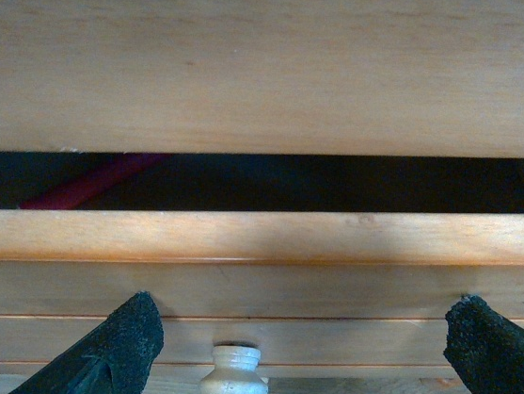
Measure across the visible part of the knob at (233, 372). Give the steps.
Real span: about 1.9 cm
Opposite edges: (213, 365), (267, 385)
Apparent span = sqrt((267 - 213)^2 + (385 - 365)^2) = 58 px
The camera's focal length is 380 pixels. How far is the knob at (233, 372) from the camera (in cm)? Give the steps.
Depth = focal length * real span / apparent span = 380 * 1.9 / 58 = 12.4 cm
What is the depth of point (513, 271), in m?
0.085
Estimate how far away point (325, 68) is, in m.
0.071
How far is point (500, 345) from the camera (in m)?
0.079
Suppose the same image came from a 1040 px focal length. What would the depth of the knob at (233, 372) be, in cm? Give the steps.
Depth = focal length * real span / apparent span = 1040 * 1.9 / 58 = 34.1 cm
